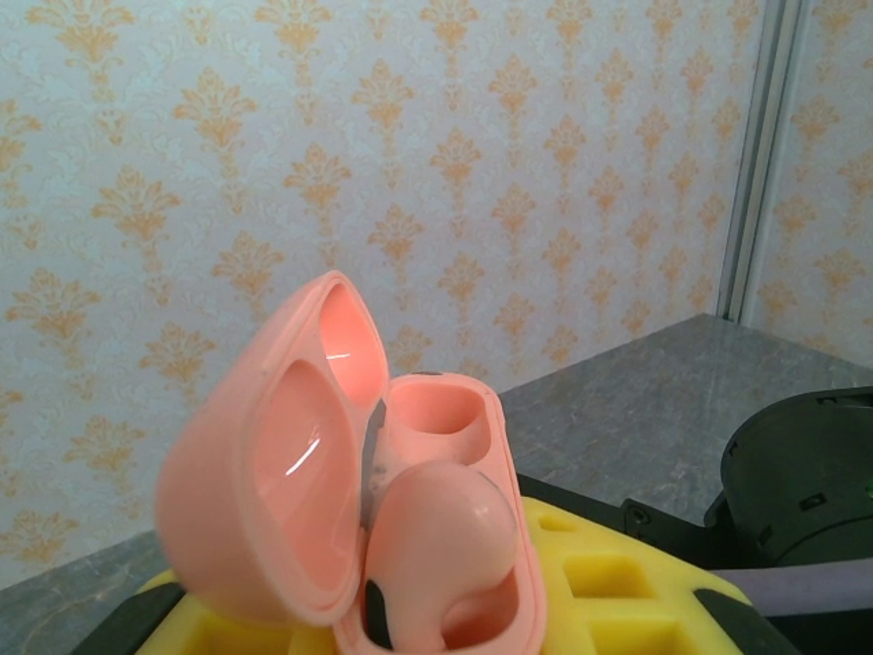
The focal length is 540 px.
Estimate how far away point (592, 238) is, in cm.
65.9
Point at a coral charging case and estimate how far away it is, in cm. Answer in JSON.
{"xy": [240, 551], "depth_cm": 4.7}
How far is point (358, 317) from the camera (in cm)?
9.1
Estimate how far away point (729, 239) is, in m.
0.80
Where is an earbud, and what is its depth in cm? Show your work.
Location: (444, 538)
Edge pixels: (368, 539), (503, 579)
Size in pixels = √((503 - 368)² + (579 - 539)²) = 141 px
Physical size ≈ 1.6 cm
Distance = focal length · physical size / size in pixels = 540 · 1.6 / 141 = 6.1 cm
